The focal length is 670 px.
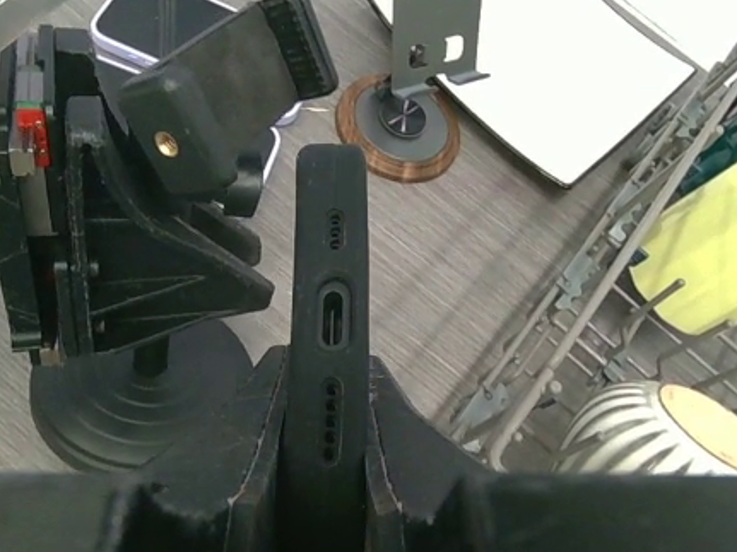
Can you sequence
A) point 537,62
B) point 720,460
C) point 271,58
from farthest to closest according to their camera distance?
point 537,62
point 720,460
point 271,58

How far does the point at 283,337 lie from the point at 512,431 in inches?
7.45

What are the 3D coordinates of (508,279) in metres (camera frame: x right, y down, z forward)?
(0.095, 0.003, 0.462)

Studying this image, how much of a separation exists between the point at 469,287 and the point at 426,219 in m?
0.056

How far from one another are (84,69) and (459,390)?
11.06 inches

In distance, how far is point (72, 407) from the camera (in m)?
0.321

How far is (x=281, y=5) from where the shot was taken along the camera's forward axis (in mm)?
214

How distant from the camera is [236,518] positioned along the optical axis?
6.1 centimetres

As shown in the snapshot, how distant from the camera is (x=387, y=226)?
0.451 meters

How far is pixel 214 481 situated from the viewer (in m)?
0.076

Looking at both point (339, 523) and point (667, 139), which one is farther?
point (667, 139)

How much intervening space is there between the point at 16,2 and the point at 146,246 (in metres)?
0.093

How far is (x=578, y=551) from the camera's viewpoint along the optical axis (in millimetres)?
32

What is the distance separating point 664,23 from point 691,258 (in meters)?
0.358

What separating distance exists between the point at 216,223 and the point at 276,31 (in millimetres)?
92

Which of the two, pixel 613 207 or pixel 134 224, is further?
pixel 613 207

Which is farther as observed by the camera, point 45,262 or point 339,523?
point 45,262

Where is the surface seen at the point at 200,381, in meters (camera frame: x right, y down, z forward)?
(-0.087, 0.055, 0.342)

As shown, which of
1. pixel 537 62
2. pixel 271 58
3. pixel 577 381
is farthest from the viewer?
pixel 537 62

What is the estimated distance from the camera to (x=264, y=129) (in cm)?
21.7

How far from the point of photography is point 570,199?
51.0 centimetres

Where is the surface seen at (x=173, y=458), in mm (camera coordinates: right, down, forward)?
(-25, 24, 85)

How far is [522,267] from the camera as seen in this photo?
0.470m
